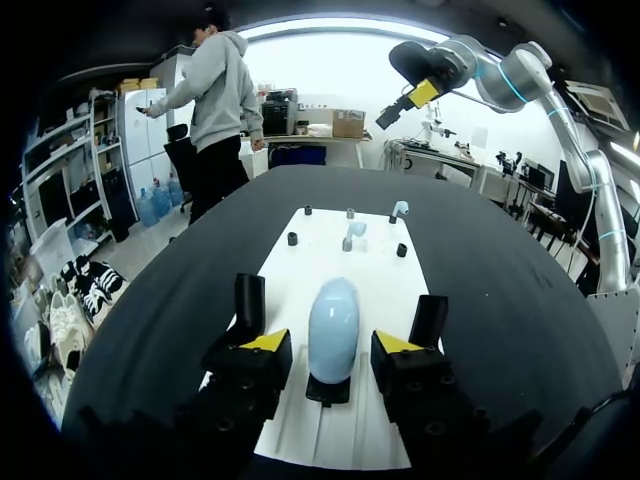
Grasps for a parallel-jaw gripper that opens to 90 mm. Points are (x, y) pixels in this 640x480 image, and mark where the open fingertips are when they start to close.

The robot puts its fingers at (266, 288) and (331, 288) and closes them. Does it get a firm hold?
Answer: No

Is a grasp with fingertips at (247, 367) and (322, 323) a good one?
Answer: No

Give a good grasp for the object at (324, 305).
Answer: [[289, 349], [372, 351]]

